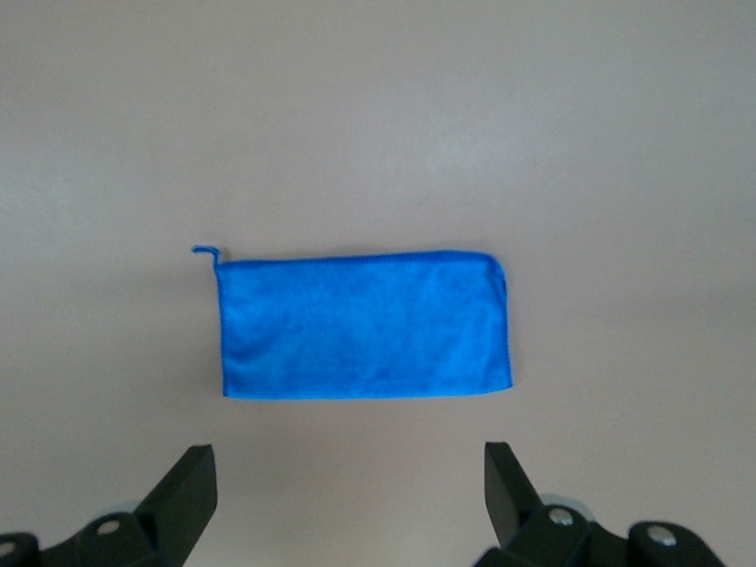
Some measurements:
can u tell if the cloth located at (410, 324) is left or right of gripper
right
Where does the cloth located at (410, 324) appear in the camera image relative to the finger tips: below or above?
above
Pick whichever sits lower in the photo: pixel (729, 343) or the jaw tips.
the jaw tips
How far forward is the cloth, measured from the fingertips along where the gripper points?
29.9 centimeters
